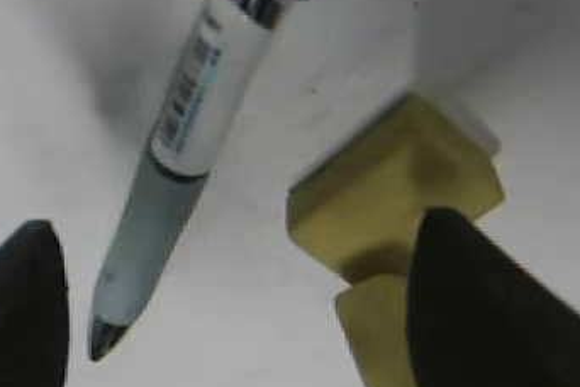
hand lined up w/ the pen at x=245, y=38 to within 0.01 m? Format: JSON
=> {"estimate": false}
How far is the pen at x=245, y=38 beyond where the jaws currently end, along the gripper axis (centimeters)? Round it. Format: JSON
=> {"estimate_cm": 3}
